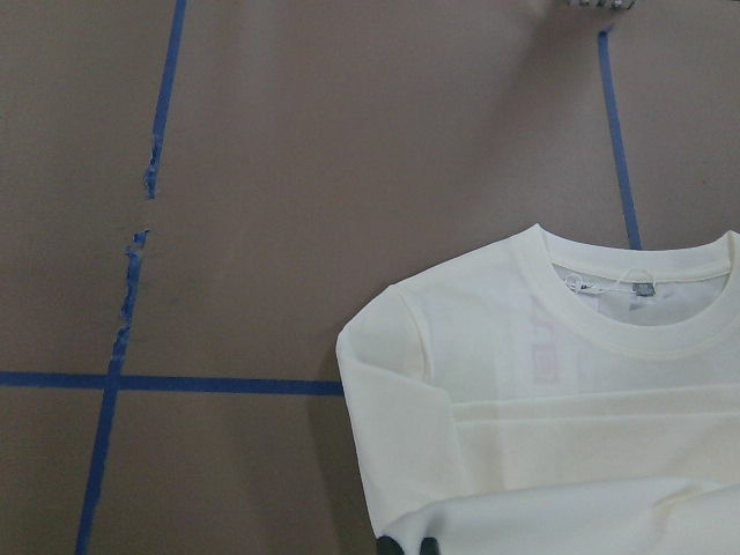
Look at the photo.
Question: Say the depth of the point at (545, 407).
Answer: 0.391 metres

Question: Say the depth of the point at (402, 64).
Answer: 0.490 metres

Question: Say the depth of the point at (123, 208).
Answer: 0.424 metres

Question: Say the depth of the point at (343, 380).
Answer: 0.377 metres

